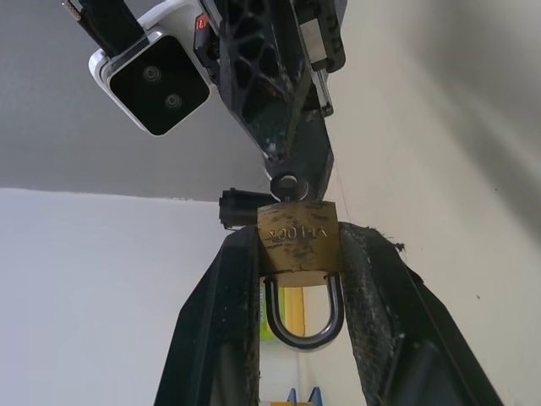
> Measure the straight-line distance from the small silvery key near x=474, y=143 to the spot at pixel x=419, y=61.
No small silvery key visible
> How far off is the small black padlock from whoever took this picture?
Not in this picture
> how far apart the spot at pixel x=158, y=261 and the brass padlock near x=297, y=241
78.2 cm
